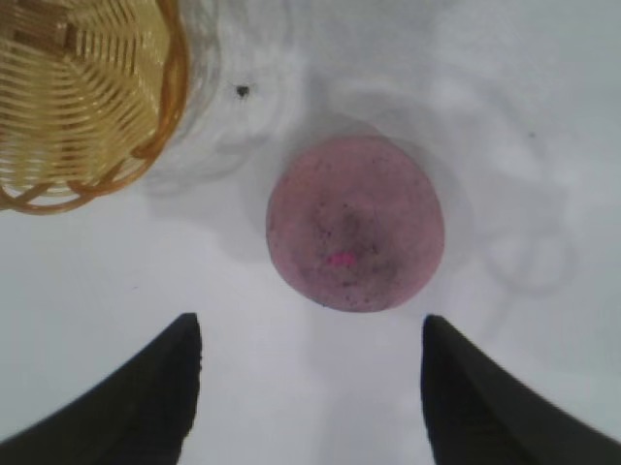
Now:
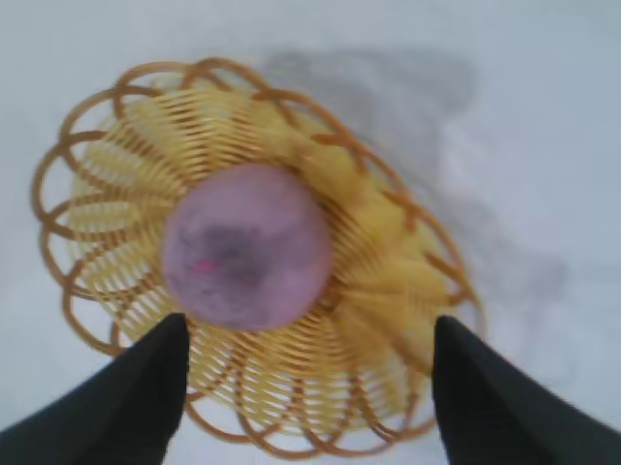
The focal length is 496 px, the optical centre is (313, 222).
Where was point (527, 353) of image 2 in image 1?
[306, 42]
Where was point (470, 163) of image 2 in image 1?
out of view
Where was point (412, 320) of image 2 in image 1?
[134, 20]
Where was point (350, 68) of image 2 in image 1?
out of view
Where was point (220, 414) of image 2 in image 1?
[29, 218]
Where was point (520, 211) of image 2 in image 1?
out of view
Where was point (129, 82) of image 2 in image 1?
out of view
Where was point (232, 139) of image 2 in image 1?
out of view
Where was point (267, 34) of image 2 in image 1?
out of view
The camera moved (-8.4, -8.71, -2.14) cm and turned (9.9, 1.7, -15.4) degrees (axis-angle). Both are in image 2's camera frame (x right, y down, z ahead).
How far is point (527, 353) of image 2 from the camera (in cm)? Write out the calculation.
In image 1: (306, 42)
Lens distortion: small
With the camera's turn undone = (306, 42) rotated by (-9.9, -1.7, 15.4) degrees = (327, 136)
Parallax in y = 136 - 353 = -217 px
Pixels from centre = 136 - 222 = -86 px
Depth = (focal length * move down - pixels from centre * move ahead) / parallax = (496 * (-8.71) - (-86) * (-2.14)) / (-217) = (-4320.16 - 184.04) / (-217) = -4504.2 / (-217) = 20.8 cm
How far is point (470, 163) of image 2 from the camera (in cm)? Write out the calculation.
In image 1: out of view, so can't triangulate
Depth by eye: about 20.0 cm
